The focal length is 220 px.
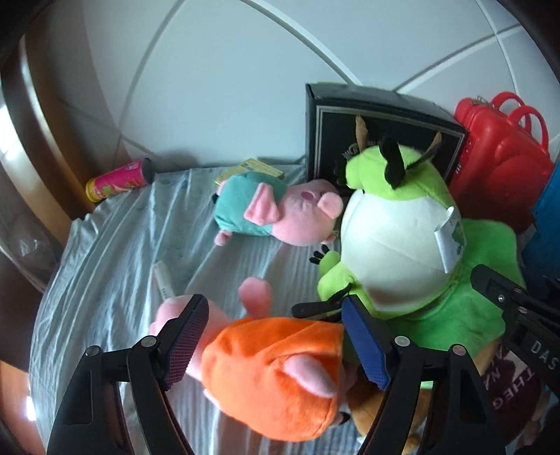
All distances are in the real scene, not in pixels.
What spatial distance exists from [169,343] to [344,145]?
1.010 ft

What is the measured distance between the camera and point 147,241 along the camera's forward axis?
0.347 metres

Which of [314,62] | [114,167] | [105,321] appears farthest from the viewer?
[114,167]

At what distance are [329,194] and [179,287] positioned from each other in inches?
9.58

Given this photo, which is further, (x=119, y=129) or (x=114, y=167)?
(x=114, y=167)

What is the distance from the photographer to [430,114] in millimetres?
239

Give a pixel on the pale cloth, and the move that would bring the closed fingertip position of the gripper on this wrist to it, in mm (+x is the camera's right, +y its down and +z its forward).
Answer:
[116,273], offset (-292, 28, 179)

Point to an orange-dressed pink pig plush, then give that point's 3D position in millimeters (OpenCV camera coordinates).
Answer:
[276, 371], at (0, 73, 103)

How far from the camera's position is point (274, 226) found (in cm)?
27.5

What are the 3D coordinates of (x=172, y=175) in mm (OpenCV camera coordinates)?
(-254, -154, 467)

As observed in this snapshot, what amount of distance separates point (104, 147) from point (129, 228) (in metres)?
0.295

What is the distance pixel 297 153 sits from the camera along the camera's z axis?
1.455ft

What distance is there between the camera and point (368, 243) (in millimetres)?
120

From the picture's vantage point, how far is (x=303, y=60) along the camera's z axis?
27.8 cm

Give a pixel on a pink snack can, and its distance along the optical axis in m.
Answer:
(118, 180), 0.406 m

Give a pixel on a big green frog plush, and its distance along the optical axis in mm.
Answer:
(395, 245), 104 mm

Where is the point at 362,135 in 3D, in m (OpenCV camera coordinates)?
(0.119, -0.142, 0.257)

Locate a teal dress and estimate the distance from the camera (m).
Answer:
(238, 204), 0.287 m

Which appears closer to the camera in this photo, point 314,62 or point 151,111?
point 314,62

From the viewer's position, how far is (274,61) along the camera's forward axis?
0.930 ft

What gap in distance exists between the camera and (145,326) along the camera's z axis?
247mm
